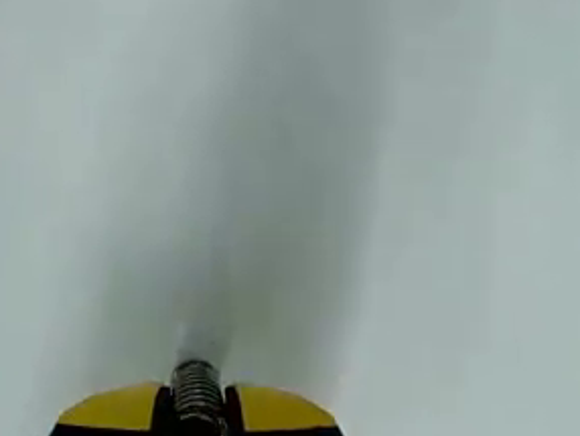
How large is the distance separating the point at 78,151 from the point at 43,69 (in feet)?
0.135

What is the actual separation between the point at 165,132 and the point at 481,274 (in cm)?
14.5

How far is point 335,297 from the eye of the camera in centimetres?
15.9

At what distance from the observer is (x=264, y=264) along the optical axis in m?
0.155

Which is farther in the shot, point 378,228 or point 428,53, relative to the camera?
point 428,53

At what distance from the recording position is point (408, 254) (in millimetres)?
169

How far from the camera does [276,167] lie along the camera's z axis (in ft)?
0.531

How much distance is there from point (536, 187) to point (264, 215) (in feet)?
0.458

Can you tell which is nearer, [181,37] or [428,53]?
[181,37]

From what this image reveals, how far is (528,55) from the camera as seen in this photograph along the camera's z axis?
20.6 centimetres

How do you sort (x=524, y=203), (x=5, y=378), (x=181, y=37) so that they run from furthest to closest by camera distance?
(x=524, y=203) > (x=181, y=37) > (x=5, y=378)

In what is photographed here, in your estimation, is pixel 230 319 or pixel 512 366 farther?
pixel 512 366

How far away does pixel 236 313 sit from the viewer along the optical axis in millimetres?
150

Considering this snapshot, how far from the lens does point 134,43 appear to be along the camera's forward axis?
0.157 m

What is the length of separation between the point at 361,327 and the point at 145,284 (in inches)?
3.25

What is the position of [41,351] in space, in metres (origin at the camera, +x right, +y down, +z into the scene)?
(-0.088, 0.051, 0.132)

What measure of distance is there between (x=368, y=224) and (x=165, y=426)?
0.351 ft

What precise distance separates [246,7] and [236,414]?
15.8cm

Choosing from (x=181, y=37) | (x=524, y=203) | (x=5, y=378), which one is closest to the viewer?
(x=5, y=378)

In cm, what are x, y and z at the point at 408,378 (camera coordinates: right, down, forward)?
(5.0, 6.4, 16.2)

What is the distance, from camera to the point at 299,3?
6.96 inches

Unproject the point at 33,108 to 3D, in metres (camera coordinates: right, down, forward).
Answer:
(-0.100, -0.044, 0.144)

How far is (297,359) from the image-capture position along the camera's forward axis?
15.3 cm
